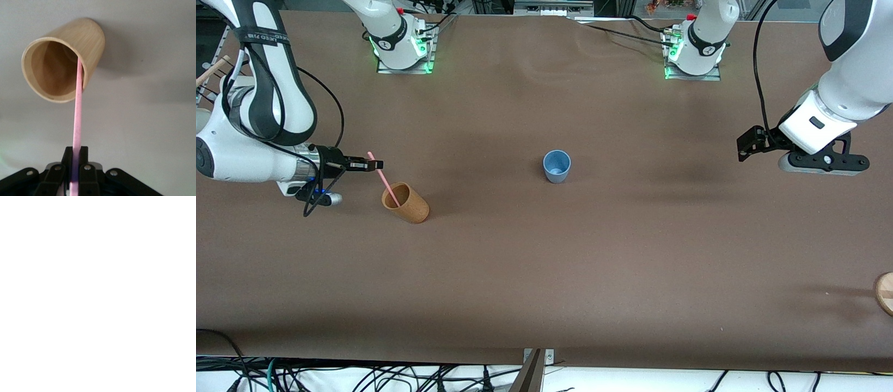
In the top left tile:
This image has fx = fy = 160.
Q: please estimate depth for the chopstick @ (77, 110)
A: 168 mm
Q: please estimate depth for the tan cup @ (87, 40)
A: 201 mm
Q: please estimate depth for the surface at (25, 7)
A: 277 mm
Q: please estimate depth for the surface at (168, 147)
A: 355 mm
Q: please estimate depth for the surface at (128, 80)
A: 298 mm
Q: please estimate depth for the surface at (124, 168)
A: 435 mm
